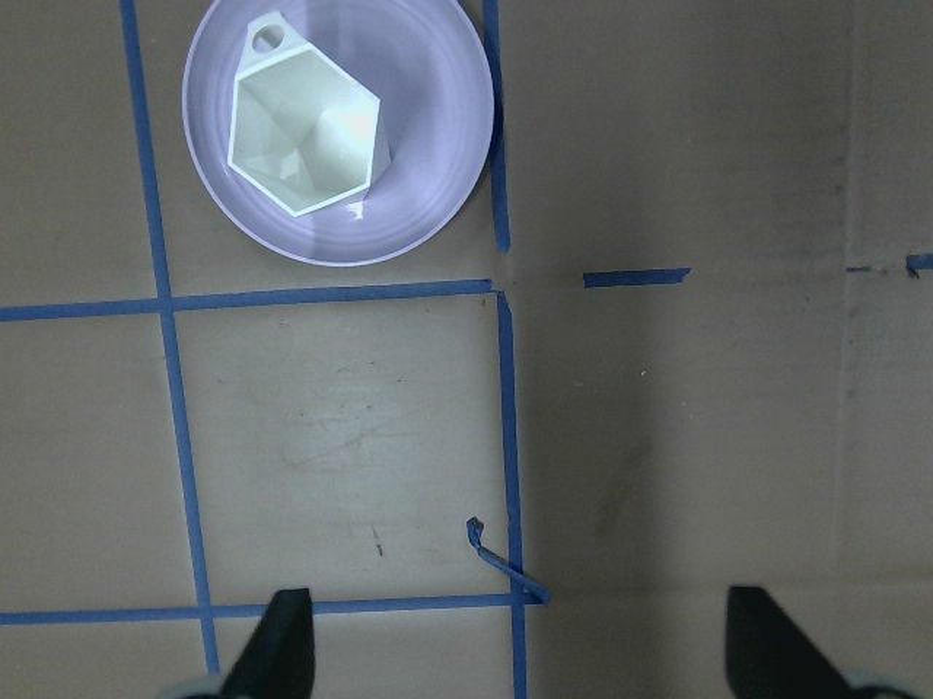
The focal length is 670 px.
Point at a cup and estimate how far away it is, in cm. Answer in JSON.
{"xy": [303, 137], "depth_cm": 45.0}
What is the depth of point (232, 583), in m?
0.515
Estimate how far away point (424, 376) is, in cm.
48.5
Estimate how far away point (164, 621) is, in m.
0.521
